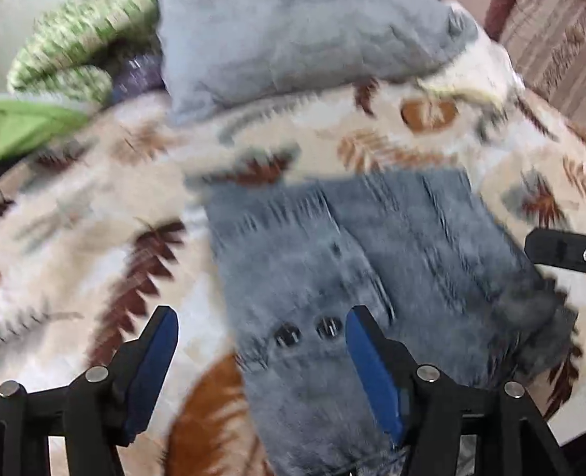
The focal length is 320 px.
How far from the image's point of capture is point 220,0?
497mm

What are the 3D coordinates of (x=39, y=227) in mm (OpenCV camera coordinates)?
(-344, -13, 332)

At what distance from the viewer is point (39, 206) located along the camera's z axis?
14.51 inches

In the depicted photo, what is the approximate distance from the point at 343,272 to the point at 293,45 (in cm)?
45.2

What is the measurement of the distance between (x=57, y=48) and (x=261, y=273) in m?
0.631

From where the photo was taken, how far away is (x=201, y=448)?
0.537 ft

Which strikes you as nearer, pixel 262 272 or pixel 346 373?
pixel 346 373

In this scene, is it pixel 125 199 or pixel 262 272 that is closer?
pixel 262 272

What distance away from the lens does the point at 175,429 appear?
0.558 ft

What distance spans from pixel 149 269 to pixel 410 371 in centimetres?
25.0

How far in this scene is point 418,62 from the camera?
1.715 ft

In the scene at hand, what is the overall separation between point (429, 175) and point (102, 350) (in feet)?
0.987

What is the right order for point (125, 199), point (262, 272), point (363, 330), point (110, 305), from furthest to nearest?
point (125, 199), point (110, 305), point (262, 272), point (363, 330)

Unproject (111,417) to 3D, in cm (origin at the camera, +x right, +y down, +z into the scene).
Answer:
(-4.2, 4.3, 5.7)

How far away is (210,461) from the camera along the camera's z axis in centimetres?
15.9

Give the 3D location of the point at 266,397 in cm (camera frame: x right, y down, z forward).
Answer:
(-1.3, 8.8, 16.0)

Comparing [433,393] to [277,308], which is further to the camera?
[277,308]

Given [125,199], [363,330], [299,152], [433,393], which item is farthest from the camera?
[299,152]

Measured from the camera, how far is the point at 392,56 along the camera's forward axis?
20.12 inches

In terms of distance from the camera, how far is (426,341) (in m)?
0.156

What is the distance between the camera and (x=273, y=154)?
40.3cm

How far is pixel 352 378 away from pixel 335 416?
2.2 cm

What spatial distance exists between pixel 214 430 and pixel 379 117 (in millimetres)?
469
